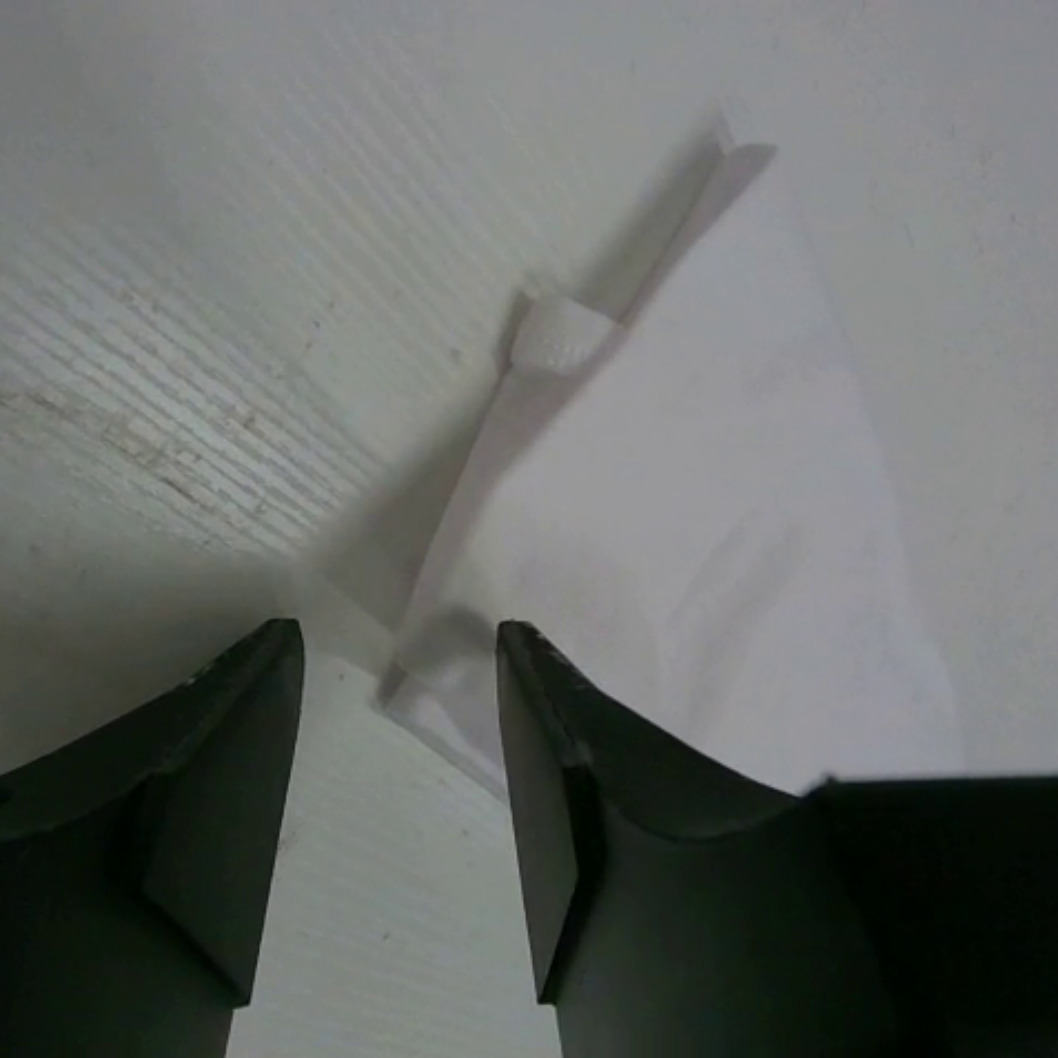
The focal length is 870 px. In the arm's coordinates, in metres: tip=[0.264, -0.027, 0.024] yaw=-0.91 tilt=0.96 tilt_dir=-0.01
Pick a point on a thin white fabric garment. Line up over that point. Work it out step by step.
Thin white fabric garment: at (670, 500)
Where the gripper would land: (336, 621)
Gap right in the picture ≈ 0.104 m
Gap up in the picture ≈ 0.013 m
Picture right, in the arm's axes = (cos(yaw), sin(yaw)) = (cos(-0.91), sin(-0.91)) = (0.614, -0.790)
Picture up, in the arm's axes = (-sin(yaw), cos(yaw)) = (0.790, 0.614)
Move = gap right × picture right + gap up × picture up = 0.104 × (0.614, -0.790) + 0.013 × (0.790, 0.614) = (0.074, -0.074) m
New position = tip + move = (0.264, -0.027) + (0.074, -0.074) = (0.338, -0.101) m
Distance to move = √(0.074² + (-0.074)²) = 0.105 m
Lined up already (within 0.02 m)? 0.105 ≥ 0.02, so no
